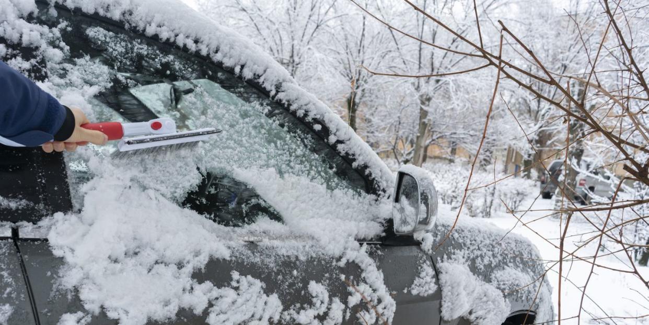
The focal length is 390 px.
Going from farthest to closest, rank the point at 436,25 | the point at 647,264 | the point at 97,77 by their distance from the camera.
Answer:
the point at 436,25
the point at 647,264
the point at 97,77

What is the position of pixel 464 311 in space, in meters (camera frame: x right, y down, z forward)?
(0.65, 0.69, 1.82)

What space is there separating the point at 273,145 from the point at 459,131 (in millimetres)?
15331

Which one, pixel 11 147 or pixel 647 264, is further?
pixel 647 264

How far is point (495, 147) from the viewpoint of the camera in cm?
1681

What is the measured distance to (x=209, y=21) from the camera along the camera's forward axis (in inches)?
57.7

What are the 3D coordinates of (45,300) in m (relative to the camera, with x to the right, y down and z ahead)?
(-0.75, 0.37, 1.05)

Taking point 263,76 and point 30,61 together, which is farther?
point 263,76

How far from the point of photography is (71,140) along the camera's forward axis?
46.1 inches

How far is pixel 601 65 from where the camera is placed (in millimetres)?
8977

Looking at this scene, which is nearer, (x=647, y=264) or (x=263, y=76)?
(x=263, y=76)

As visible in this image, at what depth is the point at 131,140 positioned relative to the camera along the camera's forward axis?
49.7 inches

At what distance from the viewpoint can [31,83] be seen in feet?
3.42

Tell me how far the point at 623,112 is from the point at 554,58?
16435 mm

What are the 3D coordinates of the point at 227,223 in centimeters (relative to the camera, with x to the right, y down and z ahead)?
(-36, 23, 145)

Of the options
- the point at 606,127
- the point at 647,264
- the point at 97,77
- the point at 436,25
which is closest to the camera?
the point at 97,77

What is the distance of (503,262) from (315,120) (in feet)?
4.30

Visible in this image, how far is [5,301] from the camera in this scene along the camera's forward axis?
39.6 inches

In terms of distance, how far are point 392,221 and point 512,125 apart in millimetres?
15171

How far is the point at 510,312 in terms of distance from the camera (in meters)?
2.08

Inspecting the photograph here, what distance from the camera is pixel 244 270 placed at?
1.33m

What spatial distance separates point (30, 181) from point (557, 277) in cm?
583

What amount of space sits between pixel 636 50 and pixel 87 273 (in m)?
5.74
